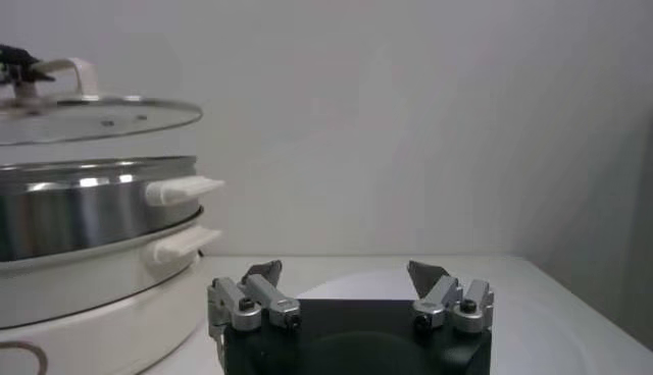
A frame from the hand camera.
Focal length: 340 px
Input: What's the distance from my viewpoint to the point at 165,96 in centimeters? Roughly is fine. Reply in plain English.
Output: From the viewpoint of this photo, the point at 165,96 is 68 cm away.
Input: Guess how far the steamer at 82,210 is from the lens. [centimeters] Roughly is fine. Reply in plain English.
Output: The steamer at 82,210 lies at roughly 29 cm from the camera.
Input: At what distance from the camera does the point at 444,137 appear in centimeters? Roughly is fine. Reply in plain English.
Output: The camera sees the point at 444,137 at a depth of 63 cm.
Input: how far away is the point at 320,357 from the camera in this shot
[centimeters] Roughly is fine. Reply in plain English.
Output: Relative to the camera, the point at 320,357 sits at a depth of 12 cm.
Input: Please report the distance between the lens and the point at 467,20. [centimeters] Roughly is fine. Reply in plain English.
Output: The point at 467,20 lies at roughly 59 cm from the camera.
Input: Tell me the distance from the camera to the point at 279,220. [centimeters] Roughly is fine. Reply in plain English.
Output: The z-distance from the camera to the point at 279,220 is 69 cm.
